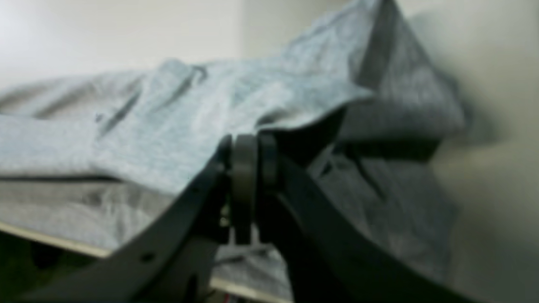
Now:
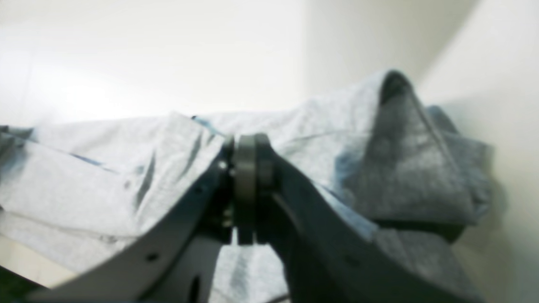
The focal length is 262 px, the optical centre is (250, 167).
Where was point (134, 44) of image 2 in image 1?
out of view
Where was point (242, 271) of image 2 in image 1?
hidden
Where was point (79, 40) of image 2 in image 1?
out of view
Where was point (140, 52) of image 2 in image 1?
out of view
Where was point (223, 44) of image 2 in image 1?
out of view
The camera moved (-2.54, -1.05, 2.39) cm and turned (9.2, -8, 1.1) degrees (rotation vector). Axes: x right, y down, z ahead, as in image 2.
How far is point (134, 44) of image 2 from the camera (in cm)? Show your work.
Same point in image 1: out of view, so can't triangulate
Depth by eye ≈ 31.6 cm
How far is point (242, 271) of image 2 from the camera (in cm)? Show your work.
Same point in image 1: hidden, so can't triangulate
Depth by eye ≈ 20.1 cm
